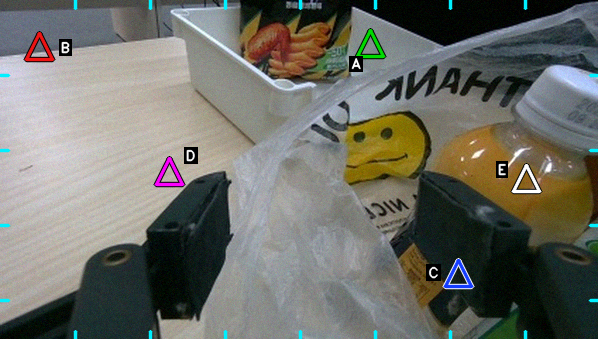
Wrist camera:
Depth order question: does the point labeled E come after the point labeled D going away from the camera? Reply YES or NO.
NO
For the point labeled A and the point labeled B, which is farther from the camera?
the point labeled B
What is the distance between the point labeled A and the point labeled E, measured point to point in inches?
16.5 inches
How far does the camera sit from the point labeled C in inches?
3.1 inches
